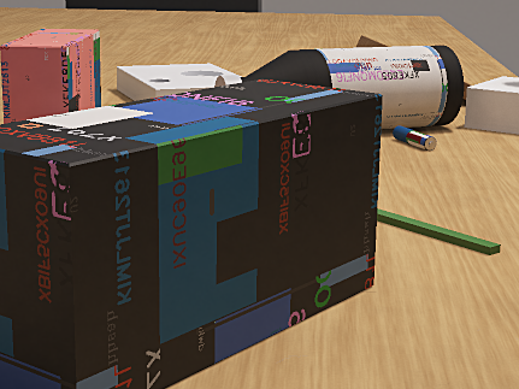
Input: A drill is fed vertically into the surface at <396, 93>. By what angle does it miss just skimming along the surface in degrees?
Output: 2 deg
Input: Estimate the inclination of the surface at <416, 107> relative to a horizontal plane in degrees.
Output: 69 deg
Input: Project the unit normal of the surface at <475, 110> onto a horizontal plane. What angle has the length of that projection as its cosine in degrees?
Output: 0 deg
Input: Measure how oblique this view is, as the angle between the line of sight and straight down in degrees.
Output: 76 deg
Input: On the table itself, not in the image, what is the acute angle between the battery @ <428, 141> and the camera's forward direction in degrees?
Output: 24 deg
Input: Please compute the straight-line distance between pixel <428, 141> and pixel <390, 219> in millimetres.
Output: 199 millimeters
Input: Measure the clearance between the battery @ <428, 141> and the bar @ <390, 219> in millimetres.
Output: 165 millimeters
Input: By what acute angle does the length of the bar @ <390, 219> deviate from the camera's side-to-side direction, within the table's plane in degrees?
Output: 50 deg
